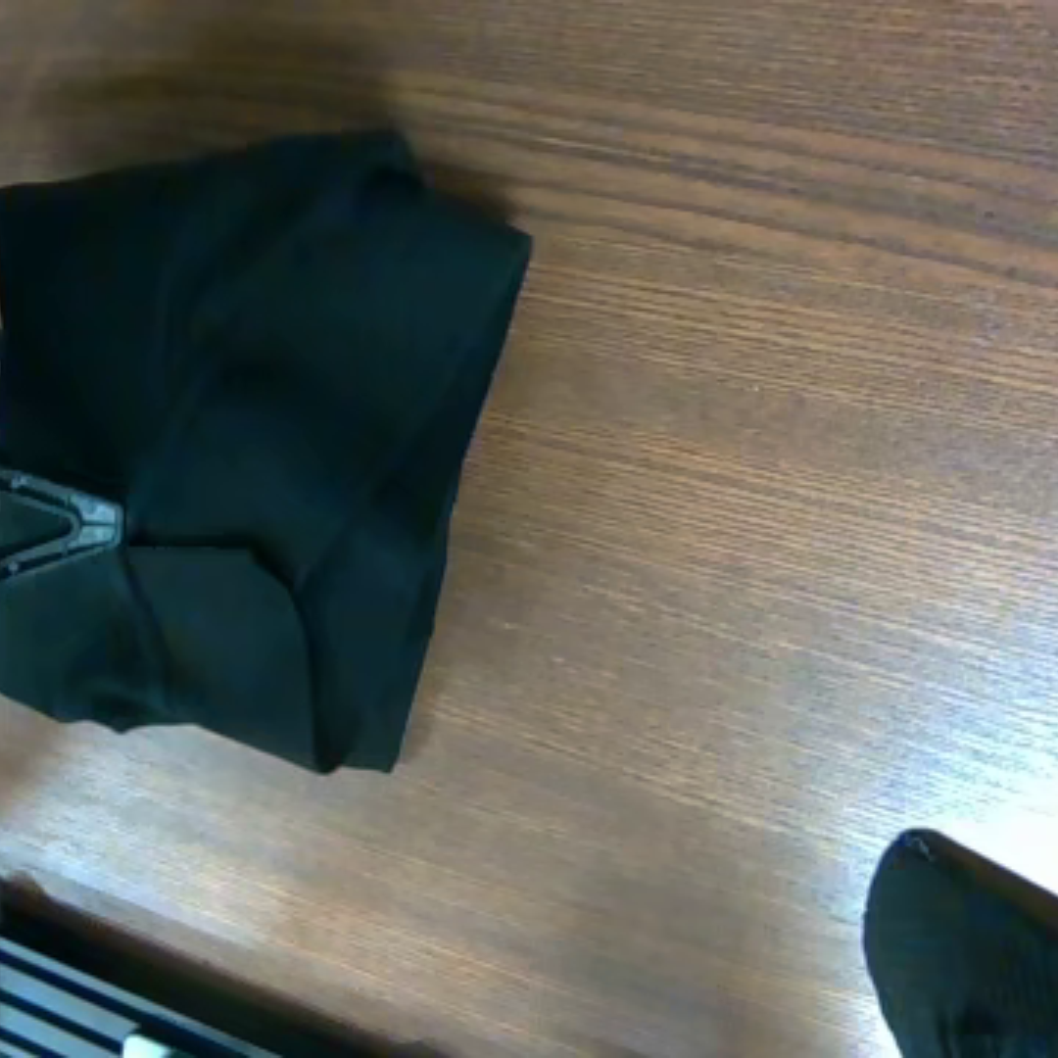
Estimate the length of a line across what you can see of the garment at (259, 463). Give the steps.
True size ~ 19.2 cm
Edge pixels: (258, 149), (261, 748)
Size in the image = sqrt((261 - 258)**2 + (748 - 149)**2) = 599 px
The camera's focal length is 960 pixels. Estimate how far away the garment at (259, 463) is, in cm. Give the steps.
Distance from the camera = focal length * true size / size in the image = 960 * 19.2 / 599 = 30.8 cm
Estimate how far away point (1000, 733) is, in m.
0.283
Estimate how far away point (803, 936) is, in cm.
31.3
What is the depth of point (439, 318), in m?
0.292
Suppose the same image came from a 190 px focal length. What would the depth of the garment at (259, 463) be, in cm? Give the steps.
Distance from the camera = focal length * true size / size in the image = 190 * 19.2 / 599 = 6.1 cm
